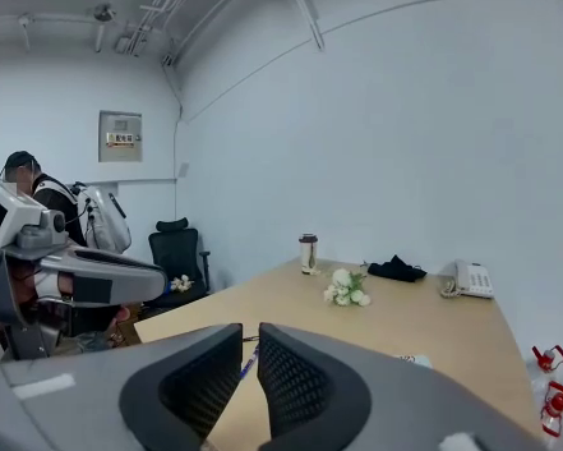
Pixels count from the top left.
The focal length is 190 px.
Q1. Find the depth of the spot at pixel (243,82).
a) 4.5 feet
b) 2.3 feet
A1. a) 4.5 feet

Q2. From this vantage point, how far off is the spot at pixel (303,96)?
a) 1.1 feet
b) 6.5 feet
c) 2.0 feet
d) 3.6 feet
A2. d) 3.6 feet

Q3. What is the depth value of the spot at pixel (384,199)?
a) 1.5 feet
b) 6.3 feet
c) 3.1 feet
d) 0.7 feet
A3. c) 3.1 feet

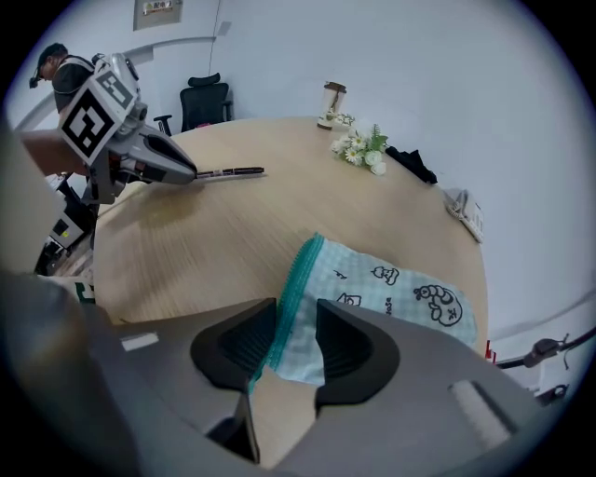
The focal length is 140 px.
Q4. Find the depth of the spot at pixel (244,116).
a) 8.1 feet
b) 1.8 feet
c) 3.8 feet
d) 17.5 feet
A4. c) 3.8 feet

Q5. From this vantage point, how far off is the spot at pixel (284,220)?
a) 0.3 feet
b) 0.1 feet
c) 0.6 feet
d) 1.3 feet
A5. c) 0.6 feet

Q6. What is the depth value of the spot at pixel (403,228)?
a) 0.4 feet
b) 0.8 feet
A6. b) 0.8 feet

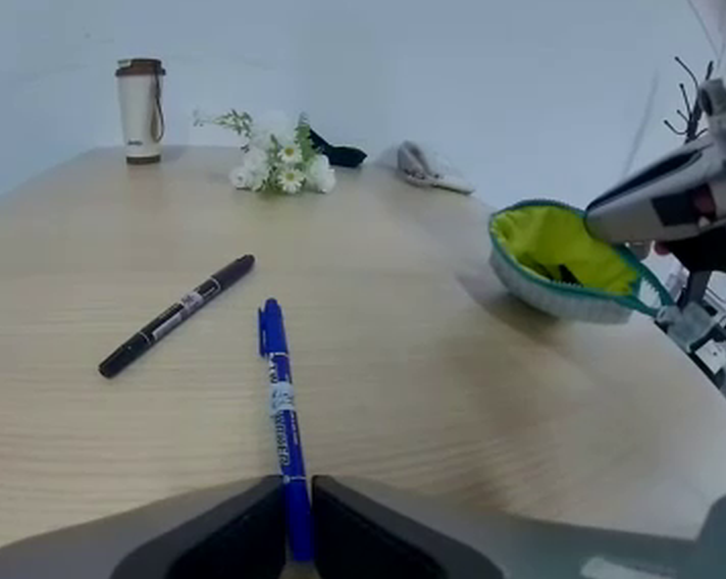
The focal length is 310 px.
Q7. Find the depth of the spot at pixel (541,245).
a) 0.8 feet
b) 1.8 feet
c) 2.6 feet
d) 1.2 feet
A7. a) 0.8 feet

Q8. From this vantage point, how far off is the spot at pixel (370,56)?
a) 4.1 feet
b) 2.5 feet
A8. b) 2.5 feet

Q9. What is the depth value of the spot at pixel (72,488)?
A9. 0.2 feet

